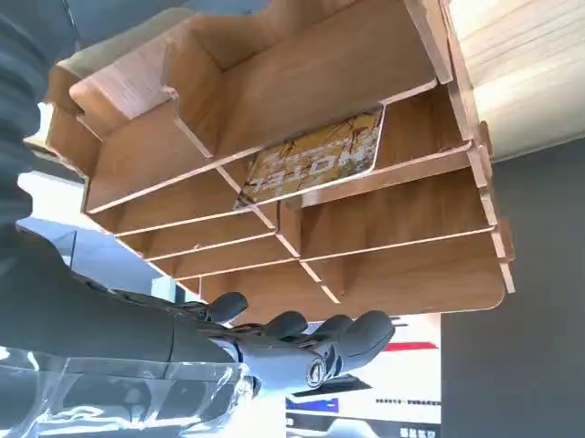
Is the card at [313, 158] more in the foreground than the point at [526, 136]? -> Yes.
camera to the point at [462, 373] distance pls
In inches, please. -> 10.4 in.
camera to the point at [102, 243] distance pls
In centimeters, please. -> 299.6 cm.
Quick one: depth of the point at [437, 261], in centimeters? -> 23.4 cm.
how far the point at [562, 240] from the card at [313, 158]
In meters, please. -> 0.229 m.
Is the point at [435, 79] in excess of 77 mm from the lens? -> Yes.
